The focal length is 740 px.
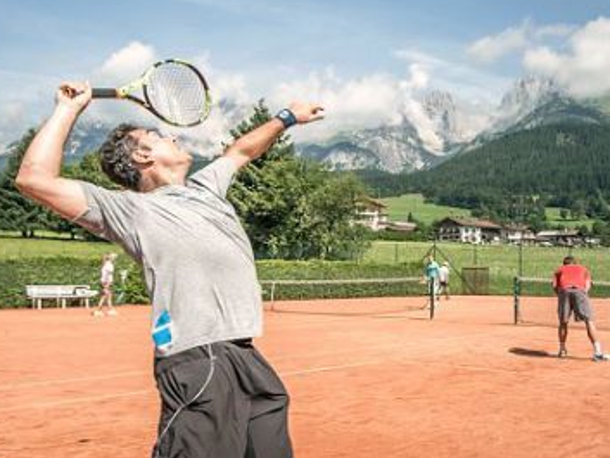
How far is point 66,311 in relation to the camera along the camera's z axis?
25939mm

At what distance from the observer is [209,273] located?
295cm

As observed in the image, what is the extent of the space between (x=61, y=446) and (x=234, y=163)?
4906 mm

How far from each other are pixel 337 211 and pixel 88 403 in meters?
41.5

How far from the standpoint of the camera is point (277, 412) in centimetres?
313

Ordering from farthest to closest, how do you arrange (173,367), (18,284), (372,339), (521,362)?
(18,284)
(372,339)
(521,362)
(173,367)

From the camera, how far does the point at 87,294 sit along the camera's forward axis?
92.5 feet

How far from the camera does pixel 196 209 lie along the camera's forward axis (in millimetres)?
3066

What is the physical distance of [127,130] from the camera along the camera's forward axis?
3.18 meters

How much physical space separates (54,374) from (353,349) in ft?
19.8

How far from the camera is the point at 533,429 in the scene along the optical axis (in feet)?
26.1

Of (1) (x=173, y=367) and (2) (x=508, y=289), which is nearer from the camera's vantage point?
(1) (x=173, y=367)

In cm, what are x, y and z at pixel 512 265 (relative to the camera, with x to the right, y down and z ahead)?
(1955, 341, 6984)

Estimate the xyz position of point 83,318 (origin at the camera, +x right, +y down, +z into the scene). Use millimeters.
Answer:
(-6900, 2799, 23066)

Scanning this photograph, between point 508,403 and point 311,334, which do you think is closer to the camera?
point 508,403

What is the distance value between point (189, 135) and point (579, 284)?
1118 centimetres

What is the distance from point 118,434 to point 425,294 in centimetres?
3402

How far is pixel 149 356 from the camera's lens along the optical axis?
14048mm

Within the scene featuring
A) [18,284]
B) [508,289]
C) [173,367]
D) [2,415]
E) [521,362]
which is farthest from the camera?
[508,289]

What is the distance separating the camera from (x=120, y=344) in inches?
637

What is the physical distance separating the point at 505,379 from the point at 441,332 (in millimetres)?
7766

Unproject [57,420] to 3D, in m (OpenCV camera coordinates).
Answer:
(-2.79, 2.16, 8.36)

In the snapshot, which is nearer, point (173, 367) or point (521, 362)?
point (173, 367)
